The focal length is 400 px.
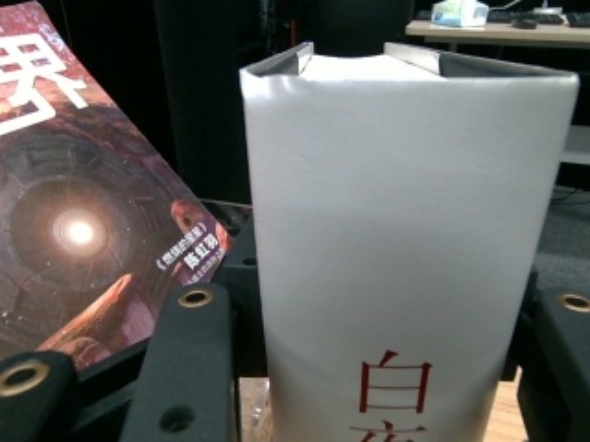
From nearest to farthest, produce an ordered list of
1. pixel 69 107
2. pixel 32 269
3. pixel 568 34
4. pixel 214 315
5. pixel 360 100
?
pixel 360 100 → pixel 214 315 → pixel 32 269 → pixel 69 107 → pixel 568 34

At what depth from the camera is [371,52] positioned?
1.401 metres

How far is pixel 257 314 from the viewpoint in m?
0.082

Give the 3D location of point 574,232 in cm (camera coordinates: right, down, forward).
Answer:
(109.7, 4.7, 147.4)

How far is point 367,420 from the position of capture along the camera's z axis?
0.073 meters

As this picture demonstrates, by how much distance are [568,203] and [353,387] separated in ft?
6.537

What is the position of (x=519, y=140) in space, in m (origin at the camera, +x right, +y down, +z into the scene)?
(0.029, -0.010, 0.050)

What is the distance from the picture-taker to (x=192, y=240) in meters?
0.214

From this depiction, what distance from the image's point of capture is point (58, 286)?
6.49 inches

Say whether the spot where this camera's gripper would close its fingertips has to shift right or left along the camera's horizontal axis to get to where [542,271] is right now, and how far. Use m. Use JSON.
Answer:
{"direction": "right", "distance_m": 0.830}

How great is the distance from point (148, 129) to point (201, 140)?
243mm

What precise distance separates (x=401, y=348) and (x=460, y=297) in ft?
0.043

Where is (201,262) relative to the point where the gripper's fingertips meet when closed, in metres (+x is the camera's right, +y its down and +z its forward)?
(-0.067, 0.013, 0.104)

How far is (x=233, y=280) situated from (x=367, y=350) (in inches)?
1.19

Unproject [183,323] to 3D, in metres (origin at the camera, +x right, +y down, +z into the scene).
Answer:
(-0.018, 0.017, 0.068)

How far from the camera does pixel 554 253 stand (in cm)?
137.3

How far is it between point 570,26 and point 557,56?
35.2cm

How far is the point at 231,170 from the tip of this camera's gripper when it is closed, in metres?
1.462

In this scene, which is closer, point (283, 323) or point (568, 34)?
point (283, 323)

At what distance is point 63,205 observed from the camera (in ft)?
0.575

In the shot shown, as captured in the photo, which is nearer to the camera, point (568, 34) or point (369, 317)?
point (369, 317)

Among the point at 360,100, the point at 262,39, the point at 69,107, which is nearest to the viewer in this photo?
the point at 360,100

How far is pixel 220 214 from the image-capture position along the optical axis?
24.2 centimetres

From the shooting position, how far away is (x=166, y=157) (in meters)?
1.309

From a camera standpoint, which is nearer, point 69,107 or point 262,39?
point 69,107

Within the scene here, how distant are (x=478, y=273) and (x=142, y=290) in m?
0.163

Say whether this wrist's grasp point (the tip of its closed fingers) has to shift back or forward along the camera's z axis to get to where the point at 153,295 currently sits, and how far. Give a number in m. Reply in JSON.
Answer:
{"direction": "forward", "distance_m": 0.080}
